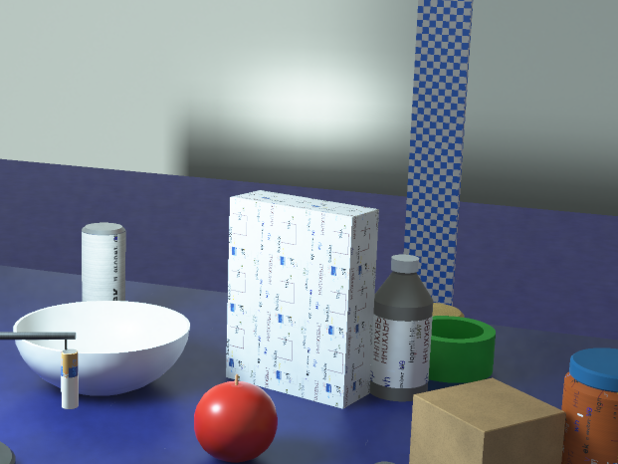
> Does the jar near column 611, row 429 or the spot at column 438, row 359 sit farther from the camera?
(a) the jar near column 611, row 429 (b) the spot at column 438, row 359
(b) the spot at column 438, row 359
> Determine whether the spot at column 233, row 418 is positioned at a distance of less than 2 metres from the camera.
(a) No (b) Yes
(b) Yes
> How far apart are the battery near column 70, row 378 and the spot at column 399, row 279 in real space, point to point?
(a) 1.387 metres (b) 0.386 metres (c) 0.204 metres (d) 0.732 metres
(b) 0.386 metres
> How far from the camera would you say the battery near column 70, row 378 is?
(a) 0.942 metres (b) 1.643 metres
(a) 0.942 metres
> depth of the spot at column 399, row 279
(a) 2.196 metres (b) 0.627 metres (c) 1.173 metres
(c) 1.173 metres
> whats closer to the camera the spot at column 96, row 296 or the spot at column 177, row 419
(a) the spot at column 177, row 419 (b) the spot at column 96, row 296
(a) the spot at column 177, row 419
